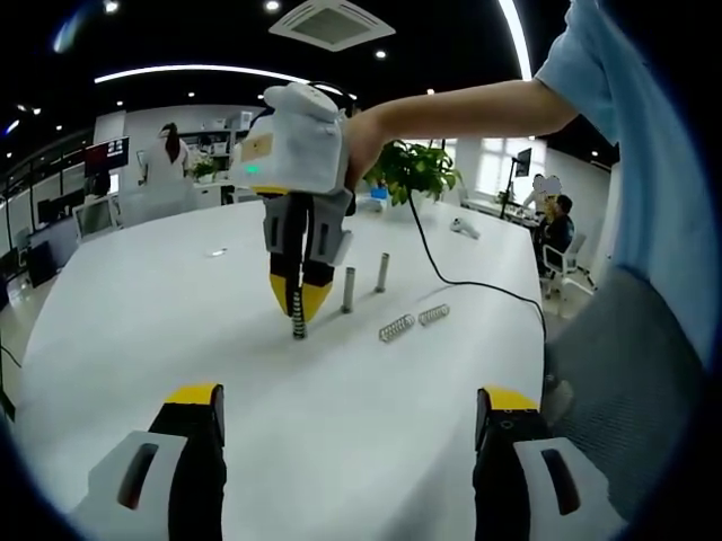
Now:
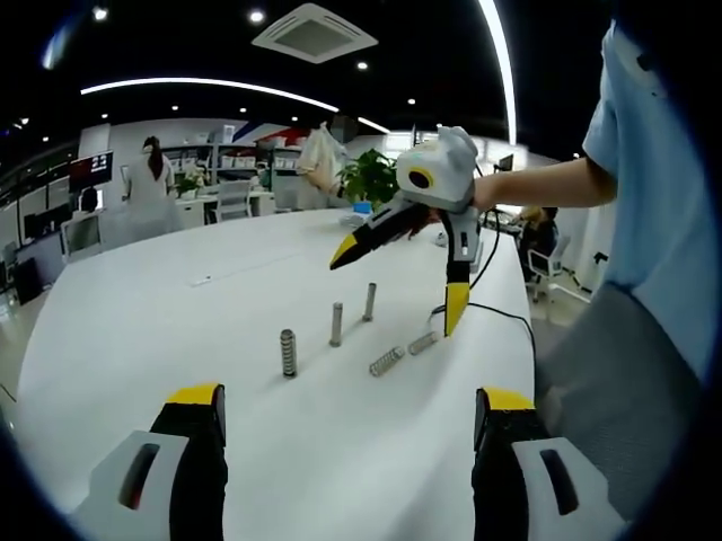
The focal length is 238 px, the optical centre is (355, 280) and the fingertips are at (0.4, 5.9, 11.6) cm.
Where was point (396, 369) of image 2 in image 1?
[406, 338]
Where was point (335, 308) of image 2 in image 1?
[348, 272]
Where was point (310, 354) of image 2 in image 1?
[322, 318]
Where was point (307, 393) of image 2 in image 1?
[316, 356]
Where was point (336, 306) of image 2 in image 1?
[349, 269]
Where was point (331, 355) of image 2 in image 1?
[342, 320]
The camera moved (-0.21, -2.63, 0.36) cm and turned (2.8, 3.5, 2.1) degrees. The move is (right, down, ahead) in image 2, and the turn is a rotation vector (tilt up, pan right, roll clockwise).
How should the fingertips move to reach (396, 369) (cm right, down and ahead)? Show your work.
Match in image 1: (406, 338)
Lens distortion: too large to triangulate
Estimated depth ≈ 26.0 cm
Right of the camera ≈ 4.8 cm
Down from the camera ≈ 10.4 cm
Offset = (right, down, depth) − fingertips = (4.8, 10.4, 26.0) − (0.4, 5.9, 11.6) = (4.4, 4.5, 14.4) cm
Is that point where the fingertips would close? no
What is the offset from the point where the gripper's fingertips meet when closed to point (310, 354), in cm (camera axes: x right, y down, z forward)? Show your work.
Match in image 1: (322, 318)
Lens distortion: too large to triangulate
Estimated depth ≈ 27.3 cm
Right of the camera ≈ -5.3 cm
Down from the camera ≈ 8.9 cm
Offset = (right, down, depth) − fingertips = (-5.3, 8.9, 27.3) − (0.4, 5.9, 11.6) = (-5.7, 3.0, 15.7) cm
Is that point where the fingertips would close? no
